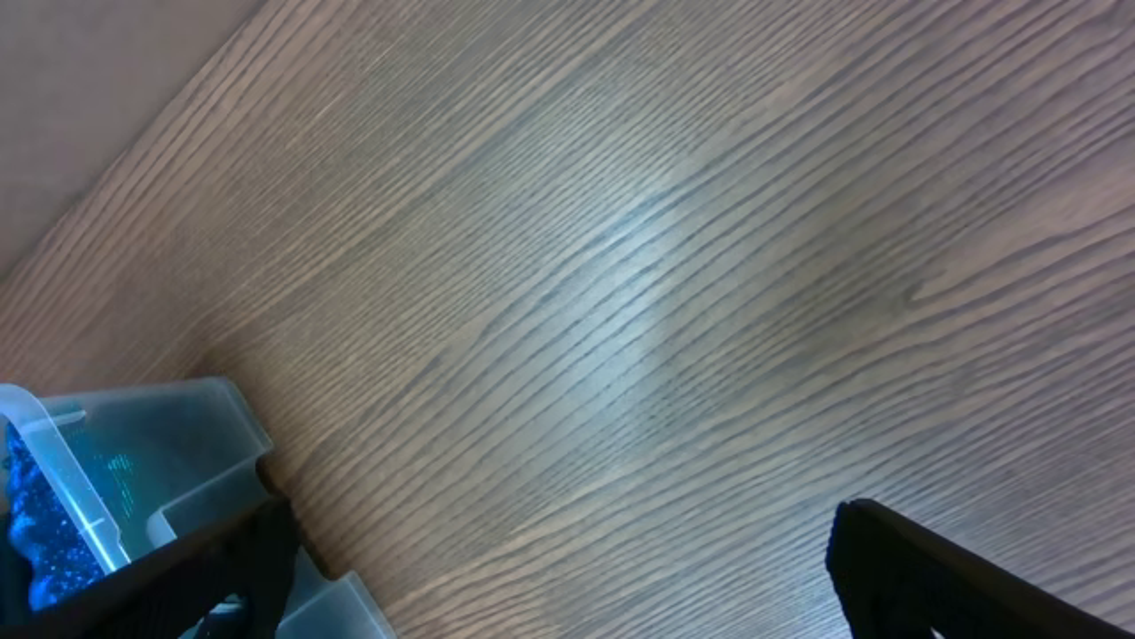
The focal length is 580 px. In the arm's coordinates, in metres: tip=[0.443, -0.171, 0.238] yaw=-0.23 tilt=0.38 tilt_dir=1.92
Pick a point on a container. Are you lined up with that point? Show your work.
Container: at (148, 451)
Spot straight below the gripper: (656, 331)
Gap right in the picture ≈ -0.284 m
Gap up in the picture ≈ -0.071 m
Picture right, in the arm's axes = (cos(yaw), sin(yaw)) = (cos(-0.23), sin(-0.23)) = (0.974, -0.228)
Picture up, in the arm's axes = (-sin(yaw), cos(yaw)) = (0.228, 0.974)
Move = gap right × picture right + gap up × picture up = -0.284 × (0.974, -0.228) + (-0.071) × (0.228, 0.974) = (-0.293, -0.004) m
Target = tip + move = (0.443, -0.171) + (-0.293, -0.004) = (0.150, -0.175) m
Distance to move = √((-0.293)² + (-0.004)²) = 0.293 m
Lined up (within 0.02 m)? 0.293 ≥ 0.02, so no
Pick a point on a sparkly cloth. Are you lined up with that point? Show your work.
Sparkly cloth: at (45, 538)
Spot straight below the gripper: (656, 331)
Gap right in the picture ≈ -0.311 m
Gap up in the picture ≈ -0.108 m
Picture right, in the arm's axes = (cos(yaw), sin(yaw)) = (cos(-0.23), sin(-0.23)) = (0.974, -0.228)
Picture up, in the arm's axes = (-sin(yaw), cos(yaw)) = (0.228, 0.974)
Move = gap right × picture right + gap up × picture up = -0.311 × (0.974, -0.228) + (-0.108) × (0.228, 0.974) = (-0.328, -0.034) m
Target = tip + move = (0.443, -0.171) + (-0.328, -0.034) = (0.115, -0.205) m
Distance to move = √((-0.328)² + (-0.034)²) = 0.330 m
Lined up (within 0.02 m)? 0.330 ≥ 0.02, so no
